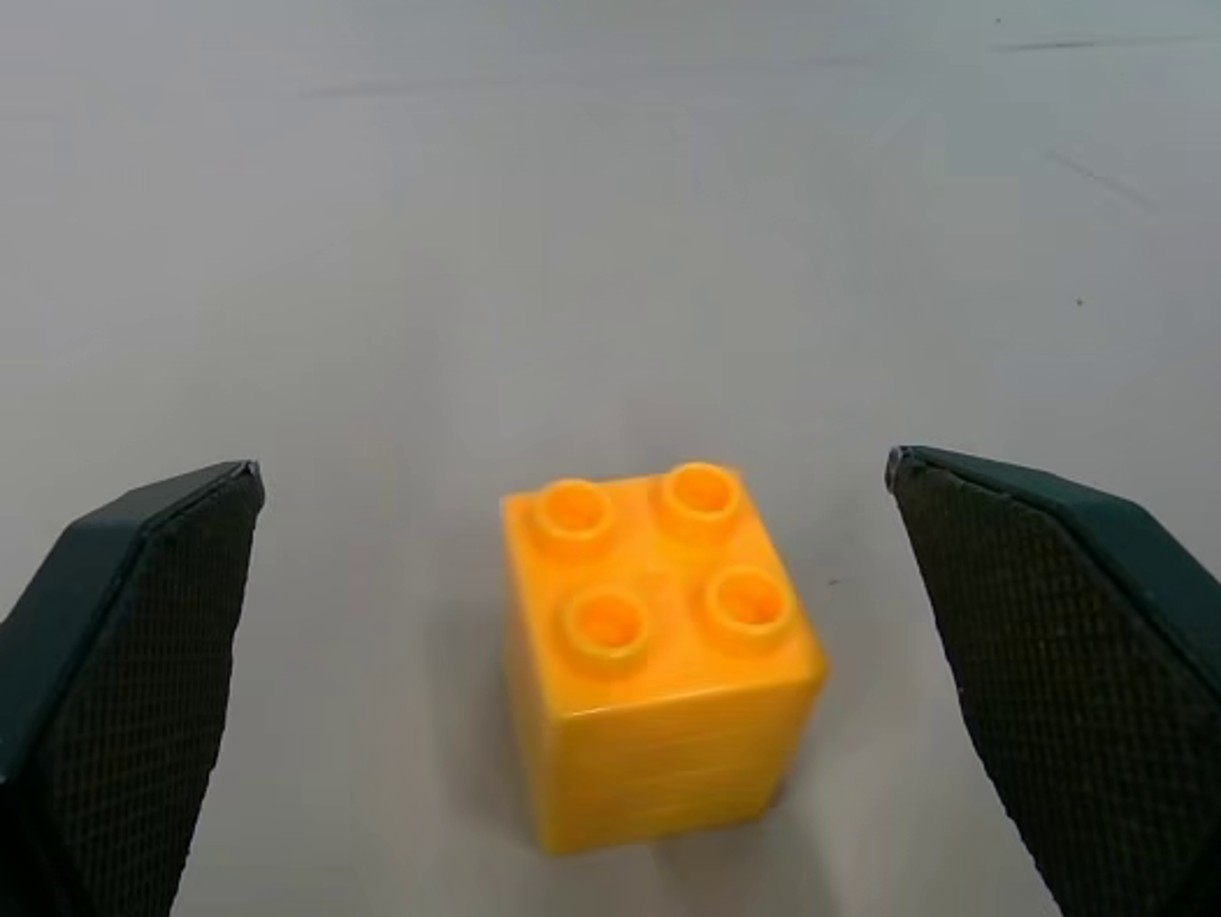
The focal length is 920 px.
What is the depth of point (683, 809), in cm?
11.8
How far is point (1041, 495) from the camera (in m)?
0.075
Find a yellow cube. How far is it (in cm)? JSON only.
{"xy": [660, 658], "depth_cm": 10.5}
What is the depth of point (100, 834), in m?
0.061
